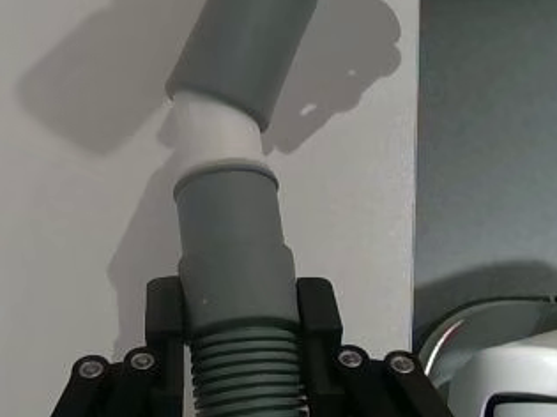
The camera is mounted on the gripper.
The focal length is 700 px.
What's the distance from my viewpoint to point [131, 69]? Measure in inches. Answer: 10.9 inches.
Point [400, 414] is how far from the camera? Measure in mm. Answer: 131 millimetres.
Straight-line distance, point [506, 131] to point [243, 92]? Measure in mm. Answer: 1047 millimetres.
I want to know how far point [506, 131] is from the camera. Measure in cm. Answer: 114.2 centimetres.
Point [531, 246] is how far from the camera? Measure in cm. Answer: 104.3 centimetres.
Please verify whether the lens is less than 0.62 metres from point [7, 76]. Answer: Yes.
